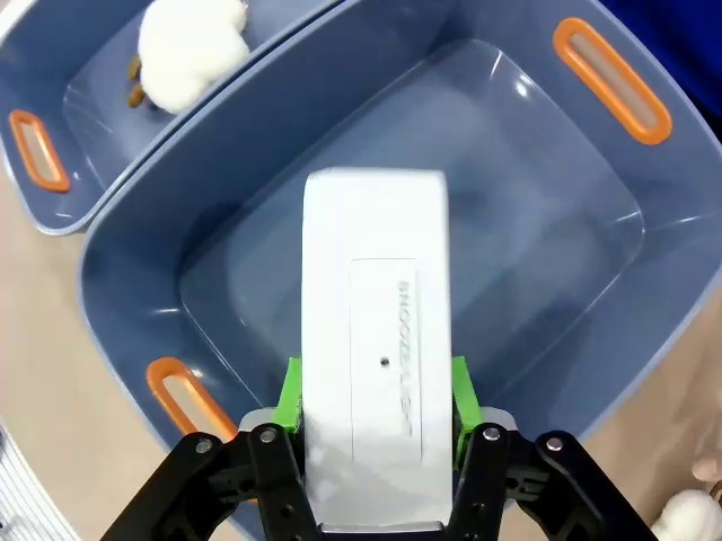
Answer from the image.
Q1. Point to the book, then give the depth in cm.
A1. I can't find the book in this picture.

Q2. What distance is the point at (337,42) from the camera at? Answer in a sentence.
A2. It's roughly 16.6 centimetres from the lens.

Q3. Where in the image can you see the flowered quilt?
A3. This photo doesn't show any flowered quilt.

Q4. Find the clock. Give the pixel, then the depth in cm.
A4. (378,337), 11.1 centimetres

